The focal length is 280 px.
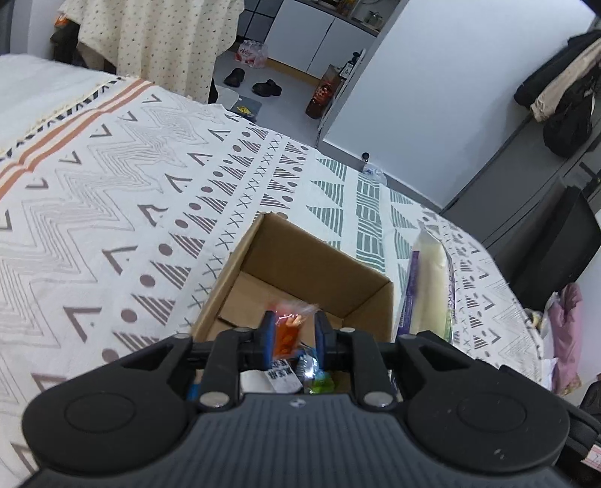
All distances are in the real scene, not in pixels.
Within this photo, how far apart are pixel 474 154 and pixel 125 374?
1.787 metres

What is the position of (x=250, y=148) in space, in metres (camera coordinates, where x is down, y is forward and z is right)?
(-0.197, 0.509, -0.088)

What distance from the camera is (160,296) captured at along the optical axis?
26.7 centimetres

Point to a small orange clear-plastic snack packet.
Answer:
(287, 332)

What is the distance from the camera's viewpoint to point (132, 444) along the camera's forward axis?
0.128 ft

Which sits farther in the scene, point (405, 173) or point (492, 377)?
point (405, 173)

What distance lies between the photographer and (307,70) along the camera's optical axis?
2199mm

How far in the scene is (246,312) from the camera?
0.958 ft

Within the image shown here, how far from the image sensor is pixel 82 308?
217 millimetres

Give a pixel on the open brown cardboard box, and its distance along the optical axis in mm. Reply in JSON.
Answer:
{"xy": [301, 270], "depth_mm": 303}

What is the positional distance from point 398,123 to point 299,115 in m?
0.714

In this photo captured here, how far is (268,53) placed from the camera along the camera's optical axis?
2.119 metres

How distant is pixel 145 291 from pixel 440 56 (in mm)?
1517

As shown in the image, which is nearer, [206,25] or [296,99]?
[206,25]

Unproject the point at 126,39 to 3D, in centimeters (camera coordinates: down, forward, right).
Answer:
(-53.9, 45.6, -43.4)

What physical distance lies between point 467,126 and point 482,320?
1.257 meters

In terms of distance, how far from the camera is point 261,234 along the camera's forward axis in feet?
0.923

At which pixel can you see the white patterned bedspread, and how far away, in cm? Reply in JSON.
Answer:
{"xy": [113, 195], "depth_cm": 31.5}

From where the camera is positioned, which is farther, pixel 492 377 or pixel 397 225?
pixel 397 225

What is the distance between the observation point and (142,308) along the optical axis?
249 mm
